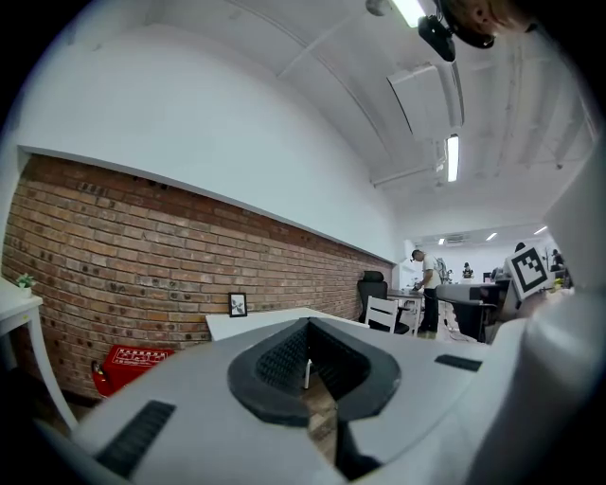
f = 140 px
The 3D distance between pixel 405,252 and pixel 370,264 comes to 6.1 feet.
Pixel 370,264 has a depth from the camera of 7.6 feet.
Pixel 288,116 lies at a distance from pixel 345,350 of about 5.4 feet.
